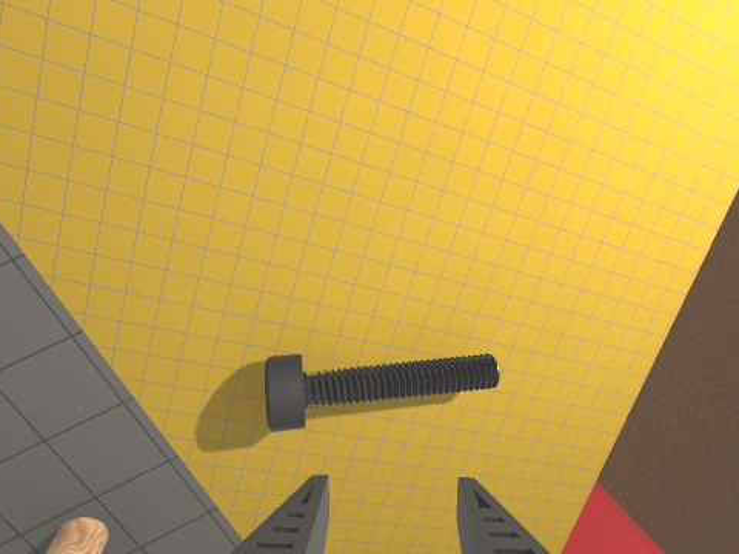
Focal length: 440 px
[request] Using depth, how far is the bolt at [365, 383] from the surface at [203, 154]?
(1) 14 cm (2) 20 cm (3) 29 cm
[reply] (1)
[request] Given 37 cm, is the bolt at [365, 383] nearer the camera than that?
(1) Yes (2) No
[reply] (1)
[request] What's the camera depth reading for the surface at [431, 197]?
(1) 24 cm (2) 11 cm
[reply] (1)
